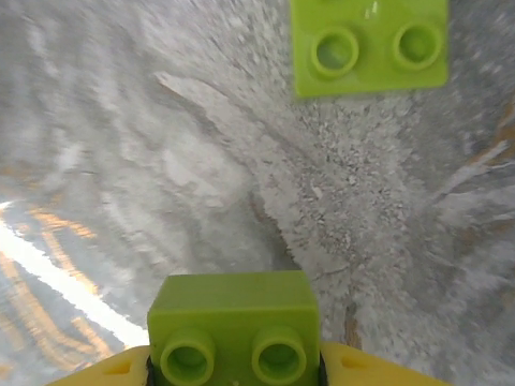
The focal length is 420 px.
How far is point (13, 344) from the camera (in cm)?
12.5
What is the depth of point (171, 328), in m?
0.077
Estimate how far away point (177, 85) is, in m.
0.110
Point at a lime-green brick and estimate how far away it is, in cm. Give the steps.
Pixel: (370, 9)
Edges: (292, 23), (446, 23)
Span in pixels = 446 - 292 = 154 px
Real span ≈ 3.1 cm
Depth = focal length × real span / span in pixels = 420 × 3.1 / 154 = 8.5 cm
